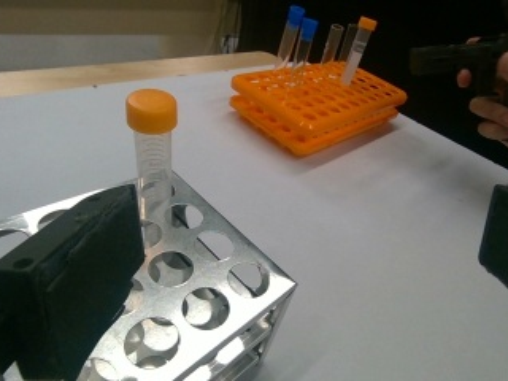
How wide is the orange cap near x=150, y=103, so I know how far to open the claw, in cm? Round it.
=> 2
